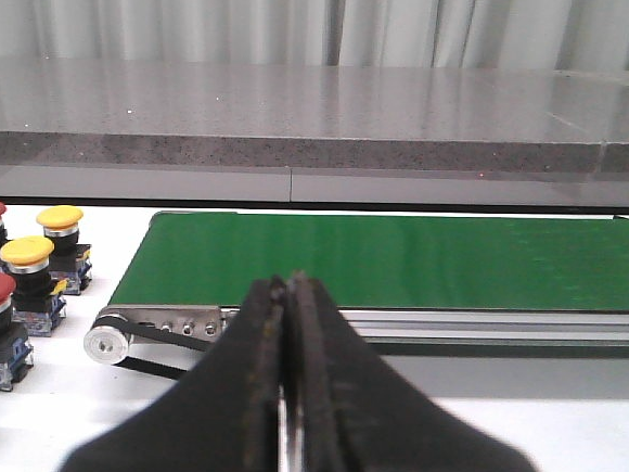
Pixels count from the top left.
From the wrist camera, does the yellow button at column 31, row 249 show up left or right of the gripper?
A) right
B) left
B

How far to go forward till I'm level with the yellow button at column 31, row 249?
A) 27.8 centimeters
B) 17.4 centimeters
A

